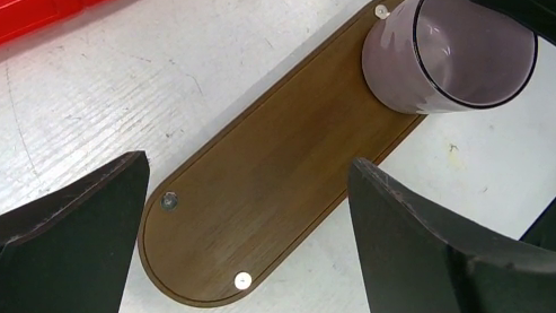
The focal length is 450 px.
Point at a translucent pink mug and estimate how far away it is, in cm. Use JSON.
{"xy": [444, 53], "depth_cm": 34.9}
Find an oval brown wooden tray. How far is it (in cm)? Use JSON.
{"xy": [246, 199], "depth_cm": 31.8}
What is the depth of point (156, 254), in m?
0.299
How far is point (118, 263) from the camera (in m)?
0.123
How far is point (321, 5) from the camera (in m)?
0.375
